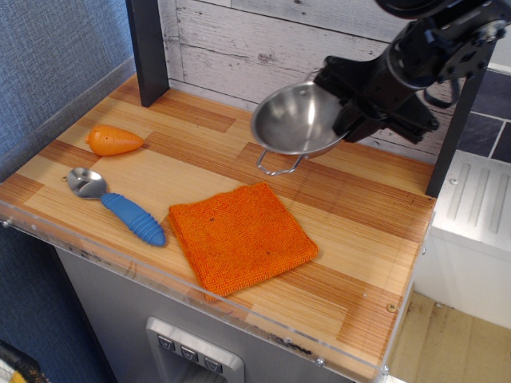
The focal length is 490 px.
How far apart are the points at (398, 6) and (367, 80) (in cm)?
15.8
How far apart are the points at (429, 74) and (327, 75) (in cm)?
8.5
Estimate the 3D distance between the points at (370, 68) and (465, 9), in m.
0.138
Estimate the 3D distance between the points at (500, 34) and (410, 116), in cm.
10.8
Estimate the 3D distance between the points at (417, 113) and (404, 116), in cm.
1.3
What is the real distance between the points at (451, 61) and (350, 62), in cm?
9.8
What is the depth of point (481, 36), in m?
0.271
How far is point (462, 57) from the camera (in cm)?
29.3
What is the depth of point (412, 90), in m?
0.335
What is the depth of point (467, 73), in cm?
32.5
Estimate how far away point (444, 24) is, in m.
0.253
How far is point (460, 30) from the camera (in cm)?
26.3
